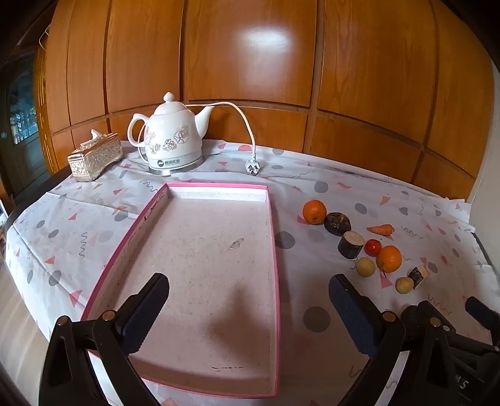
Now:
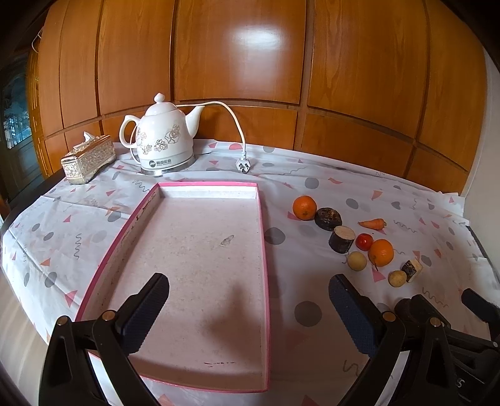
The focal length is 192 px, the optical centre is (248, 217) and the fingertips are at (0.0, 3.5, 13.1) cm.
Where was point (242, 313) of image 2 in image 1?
[250, 318]
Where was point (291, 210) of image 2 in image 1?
[301, 214]
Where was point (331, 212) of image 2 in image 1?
[340, 217]
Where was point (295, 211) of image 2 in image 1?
[305, 215]
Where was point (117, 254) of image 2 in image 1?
[124, 255]
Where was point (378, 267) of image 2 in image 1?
[386, 273]
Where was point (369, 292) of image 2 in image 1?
[375, 298]
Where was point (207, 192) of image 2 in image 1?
[216, 194]
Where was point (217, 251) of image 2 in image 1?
[226, 255]
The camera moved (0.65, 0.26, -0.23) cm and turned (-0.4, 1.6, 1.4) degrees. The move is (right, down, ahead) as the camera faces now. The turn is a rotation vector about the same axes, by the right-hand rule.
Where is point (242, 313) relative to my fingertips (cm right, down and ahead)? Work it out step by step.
Same point in image 1: (250, 318)
Lens distortion: too large to triangulate
Depth by eye ≈ 17.3 cm
Right of the camera ≈ -0.5 cm
Down from the camera ≈ 9.5 cm
Offset = (right, down, depth) − fingertips = (-0.5, 9.5, 17.3) − (0.0, 3.5, 13.1) = (-0.5, 6.0, 4.2) cm
If I closed now, would that point be between the fingertips? no
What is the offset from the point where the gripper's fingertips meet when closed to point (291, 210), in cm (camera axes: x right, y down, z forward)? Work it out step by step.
Same point in image 1: (301, 214)
Lens distortion: small
Corrected for the turn = (301, 214) rotated by (0.4, -1.6, -1.4) degrees = (295, 211)
Parallax in x = 295 − 291 = 4 px, too small to triangulate
Depth by eye ≈ 31.8 cm
Right of the camera ≈ 7.3 cm
Down from the camera ≈ -1.2 cm
Offset = (right, down, depth) − fingertips = (7.3, -1.2, 31.8) − (0.0, 3.5, 13.1) = (7.3, -4.7, 18.7) cm
If I closed now, would that point be between the fingertips? no
